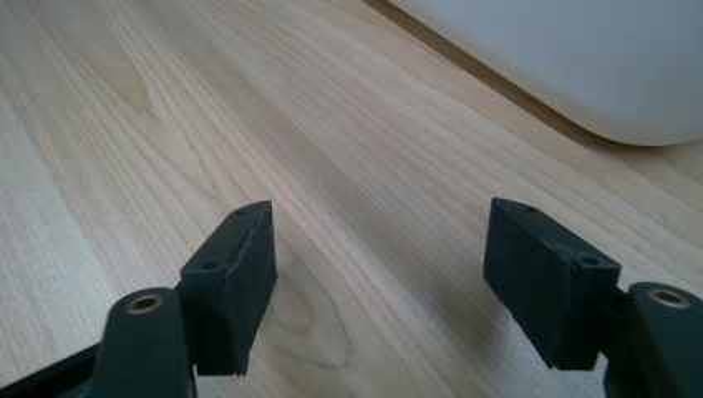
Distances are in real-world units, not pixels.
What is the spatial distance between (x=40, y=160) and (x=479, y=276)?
0.154m

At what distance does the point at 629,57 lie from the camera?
0.326 feet

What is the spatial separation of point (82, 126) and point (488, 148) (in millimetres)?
151

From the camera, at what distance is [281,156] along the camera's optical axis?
128 mm

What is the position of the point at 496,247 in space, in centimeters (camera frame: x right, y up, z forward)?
(3.5, -1.2, 8.6)

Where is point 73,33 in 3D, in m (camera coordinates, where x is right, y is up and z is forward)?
(-0.127, 0.076, 0.164)

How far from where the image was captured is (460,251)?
109 millimetres

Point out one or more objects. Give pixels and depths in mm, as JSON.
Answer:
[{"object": "tabletop", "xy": [166, 100], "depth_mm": 142}]

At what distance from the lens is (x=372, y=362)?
0.306 feet

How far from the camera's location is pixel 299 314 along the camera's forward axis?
0.327 ft

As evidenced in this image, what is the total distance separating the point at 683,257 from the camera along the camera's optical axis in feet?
0.353

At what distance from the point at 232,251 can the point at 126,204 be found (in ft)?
0.238

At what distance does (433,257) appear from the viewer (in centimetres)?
10.8

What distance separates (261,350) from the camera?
3.74 inches

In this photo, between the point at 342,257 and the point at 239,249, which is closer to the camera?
the point at 239,249

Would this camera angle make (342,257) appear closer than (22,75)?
Yes

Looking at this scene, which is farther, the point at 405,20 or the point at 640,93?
the point at 405,20

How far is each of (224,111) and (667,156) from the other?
16.3 centimetres
